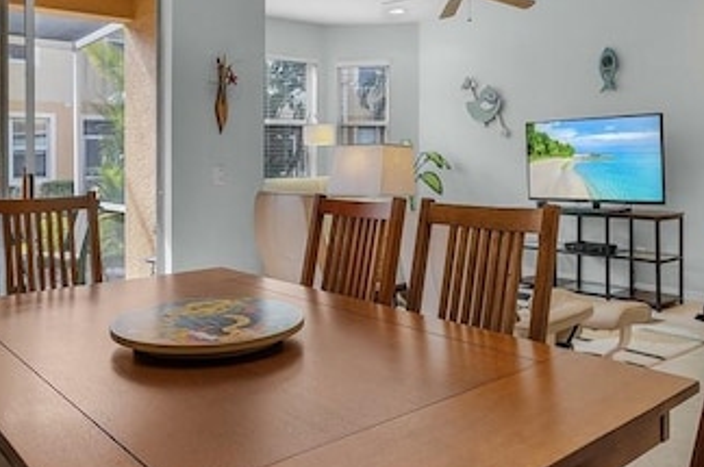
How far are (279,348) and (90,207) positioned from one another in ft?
4.07

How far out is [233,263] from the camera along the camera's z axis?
415 centimetres

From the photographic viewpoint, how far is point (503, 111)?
21.4 ft

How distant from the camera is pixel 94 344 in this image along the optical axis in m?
1.53

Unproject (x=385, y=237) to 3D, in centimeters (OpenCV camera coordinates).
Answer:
(10, 1, 205)

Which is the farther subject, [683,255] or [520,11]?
[520,11]

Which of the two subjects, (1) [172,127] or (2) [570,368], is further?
(1) [172,127]

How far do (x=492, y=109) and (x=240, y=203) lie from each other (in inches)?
134

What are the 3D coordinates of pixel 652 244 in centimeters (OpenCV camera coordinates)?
(249, 7, 549)

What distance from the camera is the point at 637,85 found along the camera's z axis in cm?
548

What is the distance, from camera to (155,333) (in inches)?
57.7

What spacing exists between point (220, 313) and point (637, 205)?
184 inches

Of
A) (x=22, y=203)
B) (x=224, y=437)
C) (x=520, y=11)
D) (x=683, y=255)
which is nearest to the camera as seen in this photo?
(x=224, y=437)

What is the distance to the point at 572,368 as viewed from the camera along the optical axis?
1.37 m

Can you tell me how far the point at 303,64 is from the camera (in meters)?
7.58

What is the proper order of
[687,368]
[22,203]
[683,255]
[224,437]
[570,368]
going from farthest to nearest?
[683,255] > [687,368] > [22,203] > [570,368] > [224,437]

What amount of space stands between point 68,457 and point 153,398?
0.23 m

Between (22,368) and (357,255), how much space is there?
1083 mm

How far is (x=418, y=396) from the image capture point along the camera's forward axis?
47.7 inches

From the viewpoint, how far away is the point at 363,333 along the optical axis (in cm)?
162

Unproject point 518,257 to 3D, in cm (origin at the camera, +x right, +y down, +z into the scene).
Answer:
(44, 6, 177)

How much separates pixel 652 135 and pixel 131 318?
4664mm

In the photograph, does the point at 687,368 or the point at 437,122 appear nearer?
the point at 687,368
